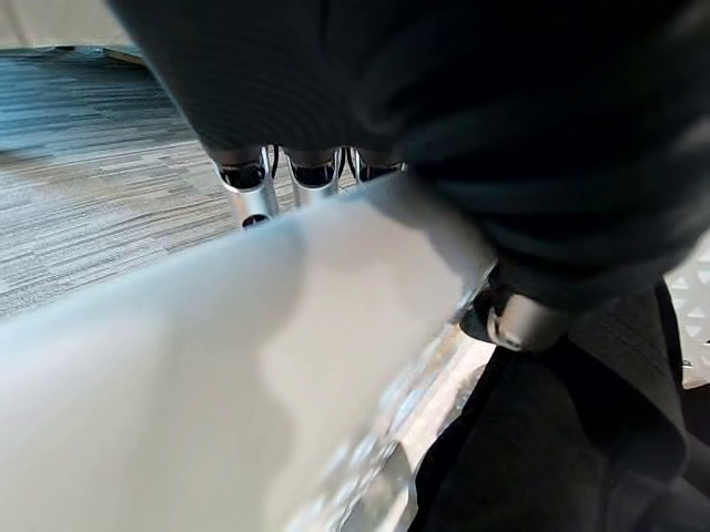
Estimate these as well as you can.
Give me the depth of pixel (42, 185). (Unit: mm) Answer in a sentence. From the lens, pixel (42, 185) is about 789 mm away.
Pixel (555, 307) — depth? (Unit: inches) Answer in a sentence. Pixel (555, 307) has a depth from the camera of 3.1 in.
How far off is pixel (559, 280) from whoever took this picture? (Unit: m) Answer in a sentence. Pixel (559, 280) lies at roughly 0.068 m from the camera.
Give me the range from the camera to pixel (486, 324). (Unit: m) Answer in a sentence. The depth of pixel (486, 324) is 0.099 m.
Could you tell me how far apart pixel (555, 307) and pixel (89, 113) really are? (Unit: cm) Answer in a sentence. From pixel (555, 307) to pixel (89, 113) it is 135.8 cm.
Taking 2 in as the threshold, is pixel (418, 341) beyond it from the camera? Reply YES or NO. YES
